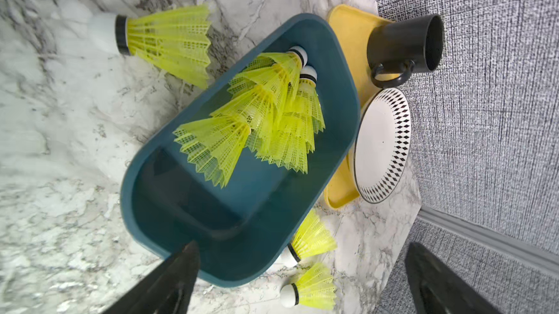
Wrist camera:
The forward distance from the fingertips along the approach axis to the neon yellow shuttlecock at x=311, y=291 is 12.3 cm.
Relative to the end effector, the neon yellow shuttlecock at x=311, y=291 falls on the right.
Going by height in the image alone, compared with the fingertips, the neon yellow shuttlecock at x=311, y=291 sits lower.
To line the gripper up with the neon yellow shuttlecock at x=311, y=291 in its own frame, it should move 2.2 cm to the right and 25.9 cm down.
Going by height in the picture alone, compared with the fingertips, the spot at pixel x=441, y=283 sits lower.
